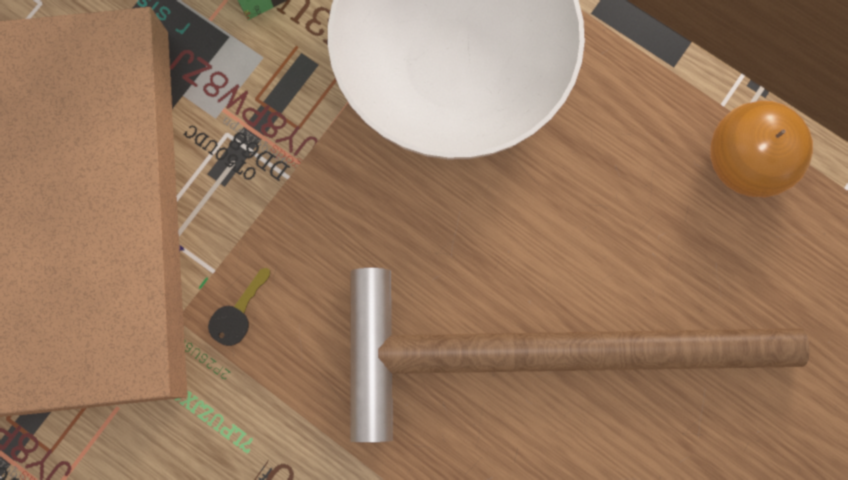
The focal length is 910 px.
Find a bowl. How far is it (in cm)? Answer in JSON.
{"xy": [456, 69], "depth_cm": 64.0}
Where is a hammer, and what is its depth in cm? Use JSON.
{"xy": [528, 352], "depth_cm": 58.2}
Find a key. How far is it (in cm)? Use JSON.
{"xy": [235, 315], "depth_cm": 60.9}
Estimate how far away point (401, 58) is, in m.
0.641
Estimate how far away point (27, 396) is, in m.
0.561
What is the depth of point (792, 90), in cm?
123.3
